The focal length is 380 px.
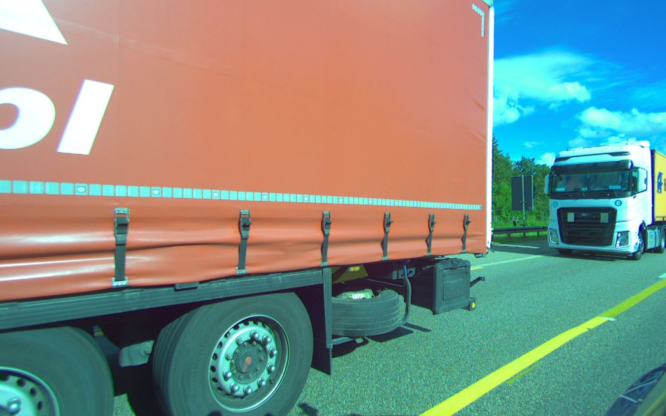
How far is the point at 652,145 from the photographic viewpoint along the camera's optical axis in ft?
43.7

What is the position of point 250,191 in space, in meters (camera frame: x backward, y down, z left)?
(-2.31, -0.10, 0.51)

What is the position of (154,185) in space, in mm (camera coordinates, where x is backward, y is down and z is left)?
(-1937, -113, 925)

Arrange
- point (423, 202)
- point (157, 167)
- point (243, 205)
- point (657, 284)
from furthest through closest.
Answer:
point (657, 284), point (423, 202), point (243, 205), point (157, 167)

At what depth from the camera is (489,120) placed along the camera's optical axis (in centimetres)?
432

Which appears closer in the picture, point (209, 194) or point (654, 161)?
point (209, 194)

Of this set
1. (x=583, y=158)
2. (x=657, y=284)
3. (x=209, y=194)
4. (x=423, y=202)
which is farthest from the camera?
(x=583, y=158)

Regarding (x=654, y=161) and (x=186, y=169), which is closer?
(x=186, y=169)

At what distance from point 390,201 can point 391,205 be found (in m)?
0.32

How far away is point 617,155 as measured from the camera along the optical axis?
12.3 m

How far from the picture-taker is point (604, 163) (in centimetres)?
1253

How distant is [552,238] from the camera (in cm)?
1361

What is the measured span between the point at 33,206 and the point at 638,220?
1511 centimetres

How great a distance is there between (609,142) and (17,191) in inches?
621

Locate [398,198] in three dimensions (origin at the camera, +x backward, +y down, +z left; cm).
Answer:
(-314, -7, -54)

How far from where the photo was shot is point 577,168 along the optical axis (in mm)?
13048

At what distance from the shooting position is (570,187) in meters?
14.1

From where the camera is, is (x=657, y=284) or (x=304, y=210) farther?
(x=657, y=284)

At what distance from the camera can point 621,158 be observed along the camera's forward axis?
12192 mm

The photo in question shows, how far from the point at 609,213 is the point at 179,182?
45.6ft

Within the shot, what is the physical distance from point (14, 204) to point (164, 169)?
749 millimetres

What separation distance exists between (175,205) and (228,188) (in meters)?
0.43

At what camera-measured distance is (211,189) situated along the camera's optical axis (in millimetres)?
2129
